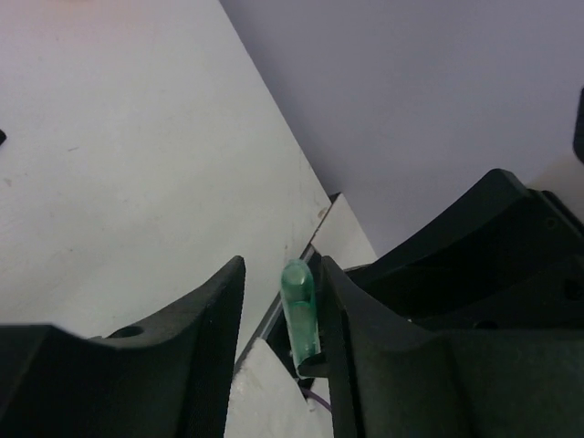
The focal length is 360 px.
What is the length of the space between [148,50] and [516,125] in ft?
1.837

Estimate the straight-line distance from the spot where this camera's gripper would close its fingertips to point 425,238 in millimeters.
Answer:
75

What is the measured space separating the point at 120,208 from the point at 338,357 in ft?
1.049

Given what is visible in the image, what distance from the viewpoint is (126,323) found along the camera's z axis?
31.0cm

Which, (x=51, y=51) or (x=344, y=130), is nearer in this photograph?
(x=51, y=51)

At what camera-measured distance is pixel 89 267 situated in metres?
0.298

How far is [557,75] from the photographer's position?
52.2 centimetres

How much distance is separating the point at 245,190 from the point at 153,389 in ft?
1.487

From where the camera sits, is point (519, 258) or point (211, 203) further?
point (211, 203)

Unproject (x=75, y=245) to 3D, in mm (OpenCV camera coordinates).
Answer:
(-186, 19, 295)

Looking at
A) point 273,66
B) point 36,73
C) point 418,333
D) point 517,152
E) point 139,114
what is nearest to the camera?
point 418,333

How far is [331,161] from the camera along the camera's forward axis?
2.344 feet

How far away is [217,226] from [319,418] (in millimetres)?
291

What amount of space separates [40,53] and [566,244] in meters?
0.418

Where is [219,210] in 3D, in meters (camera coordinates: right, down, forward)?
(-0.099, -0.014, 0.448)

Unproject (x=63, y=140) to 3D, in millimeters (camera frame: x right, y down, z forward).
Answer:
(-208, -73, 312)

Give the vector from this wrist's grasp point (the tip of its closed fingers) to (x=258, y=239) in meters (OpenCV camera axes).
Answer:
(-0.046, 0.000, 0.345)

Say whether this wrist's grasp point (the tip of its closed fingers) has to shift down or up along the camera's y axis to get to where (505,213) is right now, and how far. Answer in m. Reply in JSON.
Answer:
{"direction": "up", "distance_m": 0.028}

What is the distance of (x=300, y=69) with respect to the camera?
2.117 ft

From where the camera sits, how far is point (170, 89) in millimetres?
440

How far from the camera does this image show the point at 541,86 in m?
0.535

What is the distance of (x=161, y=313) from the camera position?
0.090 m

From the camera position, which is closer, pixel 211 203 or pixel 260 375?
pixel 260 375

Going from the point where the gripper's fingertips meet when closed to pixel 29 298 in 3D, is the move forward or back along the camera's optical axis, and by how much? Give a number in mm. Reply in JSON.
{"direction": "forward", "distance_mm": 109}

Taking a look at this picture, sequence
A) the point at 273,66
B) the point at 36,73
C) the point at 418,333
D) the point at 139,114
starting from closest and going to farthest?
the point at 418,333, the point at 36,73, the point at 139,114, the point at 273,66

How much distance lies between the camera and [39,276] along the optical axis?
0.877 ft

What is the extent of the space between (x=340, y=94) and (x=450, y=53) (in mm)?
188
